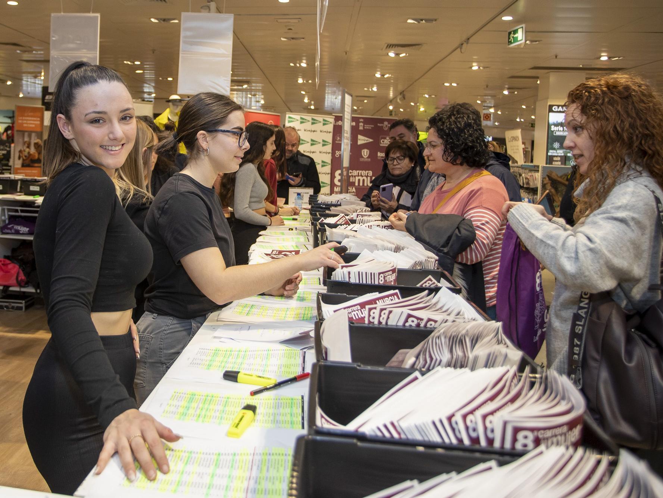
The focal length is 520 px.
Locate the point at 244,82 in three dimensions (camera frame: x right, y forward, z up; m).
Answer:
(-2.54, 15.32, 4.87)

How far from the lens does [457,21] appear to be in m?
8.45

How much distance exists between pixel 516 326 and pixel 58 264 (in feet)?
4.61

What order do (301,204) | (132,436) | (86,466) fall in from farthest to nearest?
(301,204), (86,466), (132,436)

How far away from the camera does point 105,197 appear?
1134mm

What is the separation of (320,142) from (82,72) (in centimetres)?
793

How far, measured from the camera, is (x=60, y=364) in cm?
121

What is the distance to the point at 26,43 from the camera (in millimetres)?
11157

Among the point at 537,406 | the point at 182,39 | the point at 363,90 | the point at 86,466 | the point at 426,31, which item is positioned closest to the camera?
the point at 537,406

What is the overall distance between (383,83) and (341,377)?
579 inches

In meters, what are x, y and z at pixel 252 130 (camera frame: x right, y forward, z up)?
(-0.67, 4.41, 1.00)

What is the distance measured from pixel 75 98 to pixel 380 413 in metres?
0.97

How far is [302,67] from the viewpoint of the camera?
12.9 m

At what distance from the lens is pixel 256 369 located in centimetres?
129

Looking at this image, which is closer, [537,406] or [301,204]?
[537,406]

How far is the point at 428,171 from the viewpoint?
12.4ft

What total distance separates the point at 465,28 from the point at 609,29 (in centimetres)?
226

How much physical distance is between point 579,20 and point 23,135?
13.9 metres

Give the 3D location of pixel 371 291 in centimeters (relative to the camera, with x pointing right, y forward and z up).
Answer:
(11, 147, -12)

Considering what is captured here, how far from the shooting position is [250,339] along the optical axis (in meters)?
1.51

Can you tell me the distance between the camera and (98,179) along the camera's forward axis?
113cm

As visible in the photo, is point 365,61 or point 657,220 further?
point 365,61
